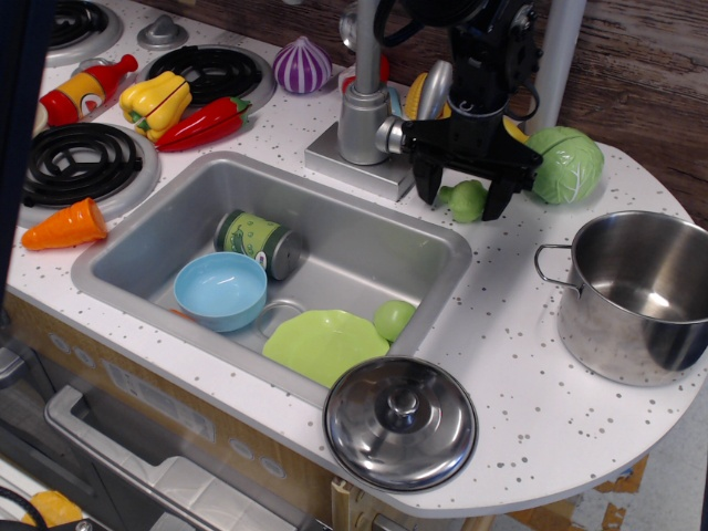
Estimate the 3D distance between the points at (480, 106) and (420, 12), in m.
0.124
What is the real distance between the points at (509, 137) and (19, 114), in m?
0.382
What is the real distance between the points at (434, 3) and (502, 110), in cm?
13.1
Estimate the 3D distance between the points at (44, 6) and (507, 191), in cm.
38.2
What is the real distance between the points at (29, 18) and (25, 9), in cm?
0.2
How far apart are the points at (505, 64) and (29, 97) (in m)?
0.318
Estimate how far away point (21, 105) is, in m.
0.150
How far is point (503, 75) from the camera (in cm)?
41.8
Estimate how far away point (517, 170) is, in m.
0.477
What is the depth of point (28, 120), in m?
0.153
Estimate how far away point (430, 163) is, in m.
0.493
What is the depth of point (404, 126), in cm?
48.9
